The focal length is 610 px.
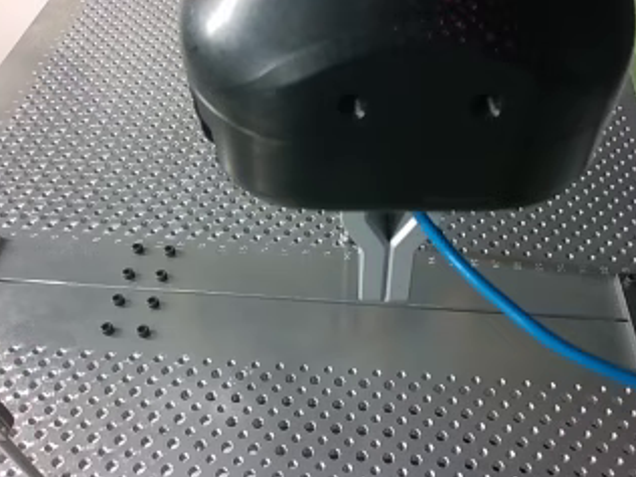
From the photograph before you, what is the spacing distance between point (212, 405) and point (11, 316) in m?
0.20

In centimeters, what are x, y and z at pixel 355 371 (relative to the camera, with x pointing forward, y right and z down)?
(49.5, 3.0, 10.9)

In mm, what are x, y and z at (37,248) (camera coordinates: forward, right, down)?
(585, -263, 10)

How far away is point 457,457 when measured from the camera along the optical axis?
444 millimetres

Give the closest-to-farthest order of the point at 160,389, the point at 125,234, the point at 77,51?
the point at 160,389 → the point at 125,234 → the point at 77,51

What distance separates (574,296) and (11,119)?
63.3 centimetres

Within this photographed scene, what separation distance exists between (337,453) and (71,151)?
17.36 inches

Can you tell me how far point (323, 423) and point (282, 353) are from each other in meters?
0.07

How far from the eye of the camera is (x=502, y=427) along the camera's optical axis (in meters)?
0.46

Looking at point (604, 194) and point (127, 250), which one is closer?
point (127, 250)

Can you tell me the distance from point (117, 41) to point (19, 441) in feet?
1.81

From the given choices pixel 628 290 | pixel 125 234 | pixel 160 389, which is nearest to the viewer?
pixel 160 389

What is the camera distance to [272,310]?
53.6cm

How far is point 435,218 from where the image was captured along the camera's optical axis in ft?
2.00

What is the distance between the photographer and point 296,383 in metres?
0.49

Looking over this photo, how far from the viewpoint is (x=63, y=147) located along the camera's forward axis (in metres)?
0.68

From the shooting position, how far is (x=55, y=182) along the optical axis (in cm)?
64.7

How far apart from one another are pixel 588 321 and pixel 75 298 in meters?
0.45

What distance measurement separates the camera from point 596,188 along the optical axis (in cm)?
63.5

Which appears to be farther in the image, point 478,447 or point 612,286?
point 612,286

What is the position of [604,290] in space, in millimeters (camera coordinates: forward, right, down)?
(546, 260, 47)

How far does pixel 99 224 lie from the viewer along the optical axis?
607mm
